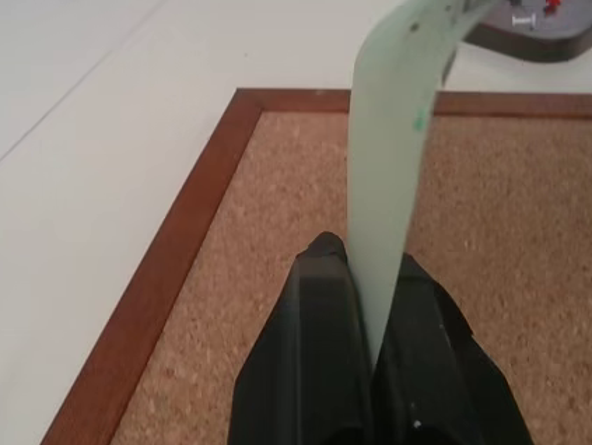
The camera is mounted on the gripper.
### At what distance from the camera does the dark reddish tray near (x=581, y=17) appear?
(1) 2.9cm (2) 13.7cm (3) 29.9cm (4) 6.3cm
(3)

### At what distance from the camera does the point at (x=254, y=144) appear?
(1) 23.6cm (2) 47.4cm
(1)

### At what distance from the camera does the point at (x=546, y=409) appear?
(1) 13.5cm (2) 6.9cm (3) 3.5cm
(1)

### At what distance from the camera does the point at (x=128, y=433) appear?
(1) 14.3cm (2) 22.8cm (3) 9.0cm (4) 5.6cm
(1)

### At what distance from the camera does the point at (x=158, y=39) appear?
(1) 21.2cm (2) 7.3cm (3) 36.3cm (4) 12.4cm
(3)

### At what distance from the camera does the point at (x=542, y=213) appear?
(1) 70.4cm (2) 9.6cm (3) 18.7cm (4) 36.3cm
(3)

